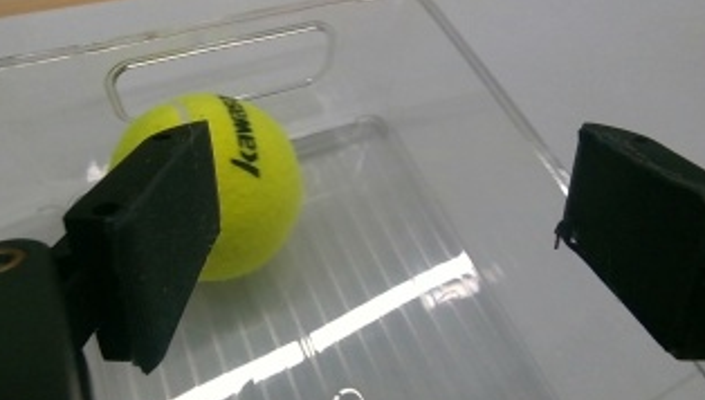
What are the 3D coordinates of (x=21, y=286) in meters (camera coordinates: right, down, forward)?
(-0.044, 0.011, 0.065)

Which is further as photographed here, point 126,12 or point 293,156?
point 126,12

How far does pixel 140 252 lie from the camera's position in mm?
76

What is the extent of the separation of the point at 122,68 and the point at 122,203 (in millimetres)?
113

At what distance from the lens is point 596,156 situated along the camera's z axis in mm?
97

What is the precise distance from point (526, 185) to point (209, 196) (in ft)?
0.591

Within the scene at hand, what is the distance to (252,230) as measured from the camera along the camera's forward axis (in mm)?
157

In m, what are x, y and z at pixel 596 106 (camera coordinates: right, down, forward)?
(0.141, -0.054, 0.279)

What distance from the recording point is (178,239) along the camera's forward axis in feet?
0.293

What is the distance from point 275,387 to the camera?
0.584ft

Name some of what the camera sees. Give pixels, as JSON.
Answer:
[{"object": "yellow tennis ball", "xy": [223, 180]}]

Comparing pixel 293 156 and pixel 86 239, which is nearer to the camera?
pixel 86 239

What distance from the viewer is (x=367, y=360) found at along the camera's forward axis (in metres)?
0.186

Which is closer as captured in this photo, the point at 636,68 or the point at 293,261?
the point at 293,261

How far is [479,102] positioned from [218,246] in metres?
0.173

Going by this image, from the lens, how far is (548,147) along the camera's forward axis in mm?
257

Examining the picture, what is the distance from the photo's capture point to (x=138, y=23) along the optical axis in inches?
10.73

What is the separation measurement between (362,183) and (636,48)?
22.0 centimetres
